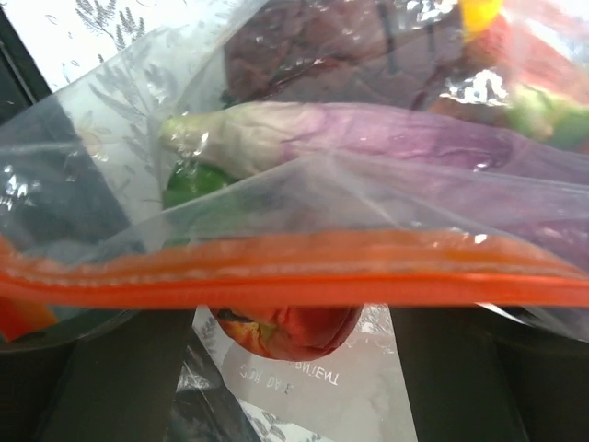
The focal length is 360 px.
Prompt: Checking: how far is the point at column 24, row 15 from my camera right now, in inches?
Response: 6.2in or so.

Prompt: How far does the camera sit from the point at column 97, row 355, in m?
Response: That's 0.075m.

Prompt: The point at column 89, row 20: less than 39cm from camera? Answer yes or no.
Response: yes

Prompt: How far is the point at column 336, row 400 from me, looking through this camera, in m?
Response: I'd say 0.203m.

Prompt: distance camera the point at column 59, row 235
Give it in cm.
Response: It's roughly 16.2cm from the lens.

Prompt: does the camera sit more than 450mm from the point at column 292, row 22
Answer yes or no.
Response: no

